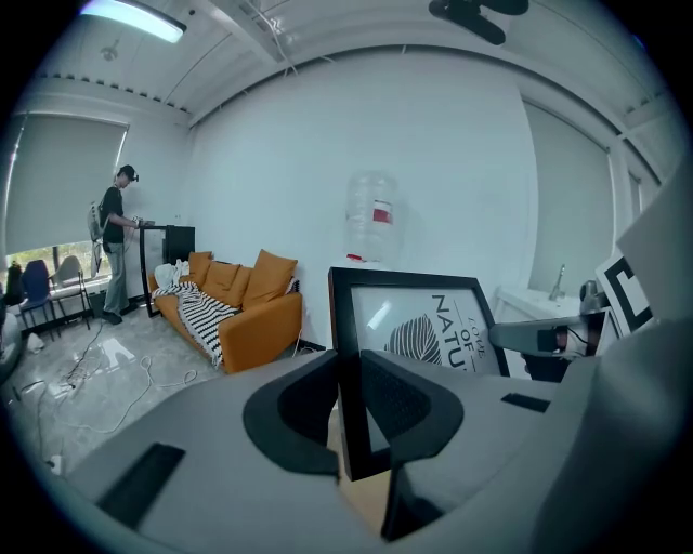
- depth of point [303, 285]
[A] 2.098 meters [B] 1.276 meters [C] 0.776 meters
- B
- Tell me the distance from the viewpoint to point [402, 317].
[A] 0.081 meters [B] 0.126 meters [C] 0.197 meters
- B
- Depth estimate for point [323, 233], please.
[A] 0.701 meters [B] 1.155 meters
- B
- Point [366, 207] or point [455, 361]: which one is nearer the camera?
[A] point [455, 361] [B] point [366, 207]
- A
- From this vantage point, how far off is point [224, 280]?
[A] 2.925 meters [B] 1.937 meters [C] 1.283 meters
- C
- Find the depth of point [391, 254].
[A] 1.027 meters [B] 0.712 meters
- A
- How far is point [391, 254] from point [455, 361]?
[A] 3.471 meters [B] 2.246 meters [C] 1.454 meters [D] 0.941 meters
- D
